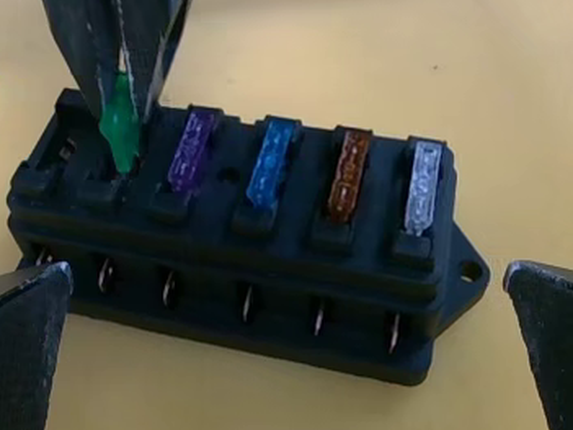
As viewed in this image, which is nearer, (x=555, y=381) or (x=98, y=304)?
(x=555, y=381)

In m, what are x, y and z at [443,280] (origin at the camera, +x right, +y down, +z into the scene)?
(0.030, 0.013, 0.128)

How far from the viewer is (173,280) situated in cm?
14.0

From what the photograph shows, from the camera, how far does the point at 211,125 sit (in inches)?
5.56

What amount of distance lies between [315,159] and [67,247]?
5.8cm

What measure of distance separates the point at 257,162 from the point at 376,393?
57mm

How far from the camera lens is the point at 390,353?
0.14 m

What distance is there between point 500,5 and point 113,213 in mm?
156

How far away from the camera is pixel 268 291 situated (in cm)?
13.8

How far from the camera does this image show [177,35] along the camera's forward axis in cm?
12.7

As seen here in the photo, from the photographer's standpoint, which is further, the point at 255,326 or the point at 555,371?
the point at 255,326

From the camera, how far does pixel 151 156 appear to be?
14.1cm

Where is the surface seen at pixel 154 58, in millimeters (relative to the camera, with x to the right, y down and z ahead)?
(-25, -29, 120)

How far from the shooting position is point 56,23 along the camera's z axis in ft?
0.39

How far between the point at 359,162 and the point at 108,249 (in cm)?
5.6

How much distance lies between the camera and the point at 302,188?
0.14 metres

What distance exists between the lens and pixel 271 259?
0.425ft

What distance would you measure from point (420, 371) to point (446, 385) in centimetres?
1.1

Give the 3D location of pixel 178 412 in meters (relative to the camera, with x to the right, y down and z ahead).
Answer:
(-0.024, 0.043, 0.137)

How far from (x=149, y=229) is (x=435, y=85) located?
0.11 m

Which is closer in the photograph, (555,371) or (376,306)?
(555,371)
